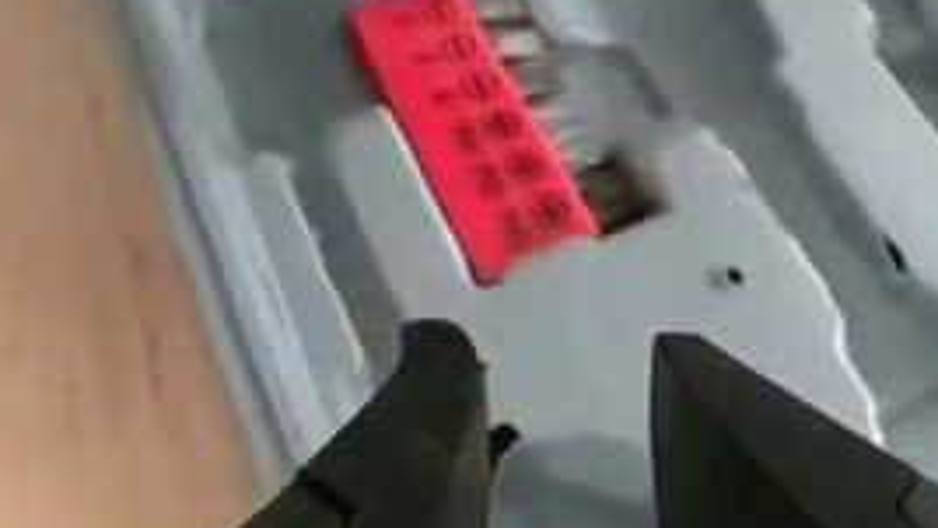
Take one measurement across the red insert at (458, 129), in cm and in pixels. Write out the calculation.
Physical span ~ 1.7 cm
Edges: (413, 153), (518, 98)
Apparent span = sqrt((518 - 413)**2 + (153 - 98)**2) = 119 px
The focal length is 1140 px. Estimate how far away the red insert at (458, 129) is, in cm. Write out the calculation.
Distance from the camera = focal length * physical span / apparent span = 1140 * 1.7 / 119 = 16.3 cm
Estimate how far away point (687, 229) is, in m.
0.146
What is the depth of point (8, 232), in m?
0.171
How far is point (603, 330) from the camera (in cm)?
13.9
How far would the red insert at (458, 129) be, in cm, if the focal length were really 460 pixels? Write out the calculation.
Distance from the camera = focal length * physical span / apparent span = 460 * 1.7 / 119 = 6.6 cm
